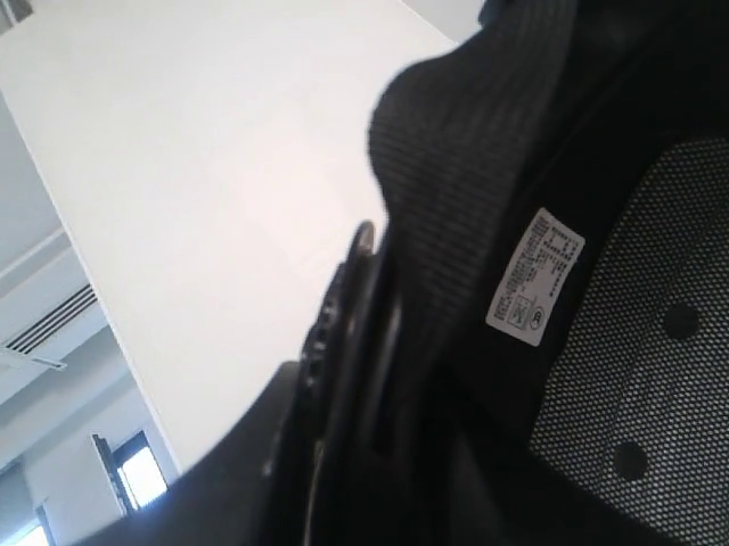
the spot at pixel (x=309, y=173) depth from viewpoint (m): 1.0
range to the spot at pixel (x=26, y=242) (m): 2.0
the spot at pixel (x=239, y=129) distance from viewpoint (m): 1.1
the spot at pixel (x=46, y=122) camera distance (m): 1.3
depth reading for the spot at pixel (x=56, y=120) (m): 1.3
the spot at pixel (x=163, y=51) distance from lens (m): 1.3
